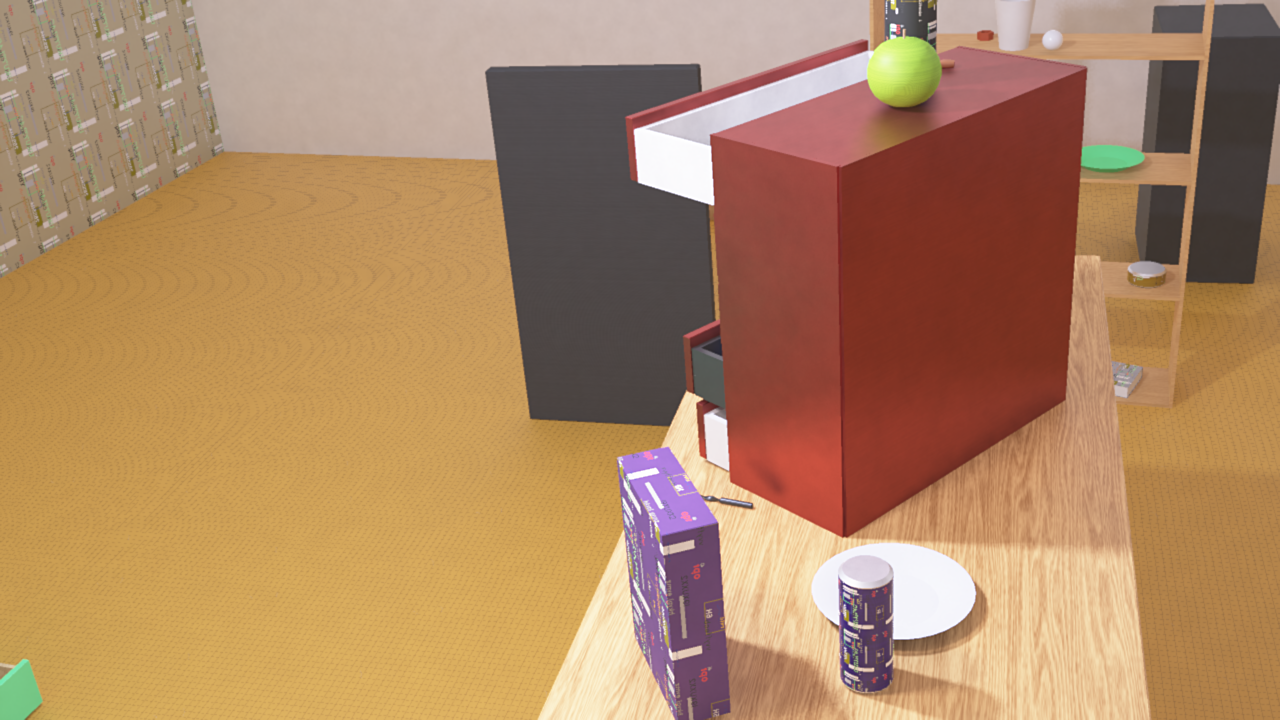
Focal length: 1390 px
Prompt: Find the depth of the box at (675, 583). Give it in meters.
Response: 1.28 meters.

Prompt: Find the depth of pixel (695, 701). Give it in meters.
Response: 1.35 meters.

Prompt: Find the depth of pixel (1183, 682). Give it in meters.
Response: 2.43 meters.

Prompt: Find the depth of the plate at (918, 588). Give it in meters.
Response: 1.52 meters.

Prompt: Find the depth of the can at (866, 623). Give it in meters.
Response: 1.33 meters.

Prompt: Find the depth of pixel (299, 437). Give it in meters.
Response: 3.49 meters.

